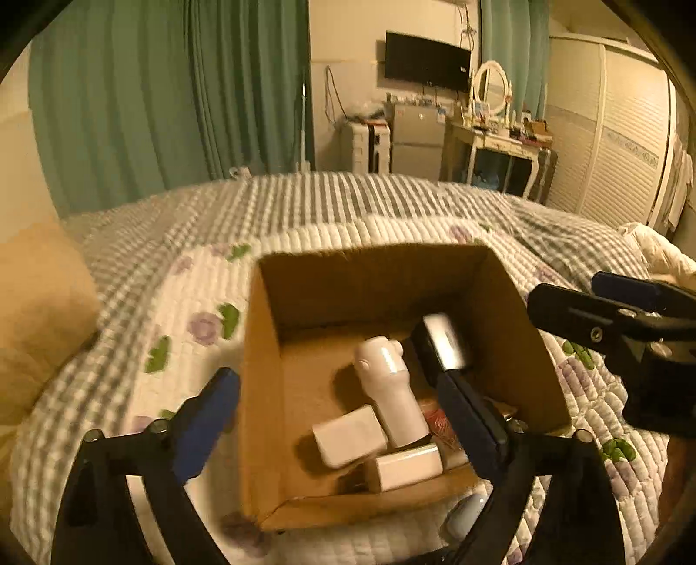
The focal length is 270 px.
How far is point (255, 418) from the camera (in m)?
0.15
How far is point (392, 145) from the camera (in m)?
1.64
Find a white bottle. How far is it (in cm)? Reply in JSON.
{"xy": [389, 387], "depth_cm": 21.8}
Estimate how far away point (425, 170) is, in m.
1.80
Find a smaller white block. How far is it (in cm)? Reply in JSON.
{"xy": [406, 467], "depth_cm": 16.4}
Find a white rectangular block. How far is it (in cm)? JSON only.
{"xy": [348, 437], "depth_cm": 20.3}
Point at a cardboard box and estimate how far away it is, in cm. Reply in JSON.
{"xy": [260, 391], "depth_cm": 17.0}
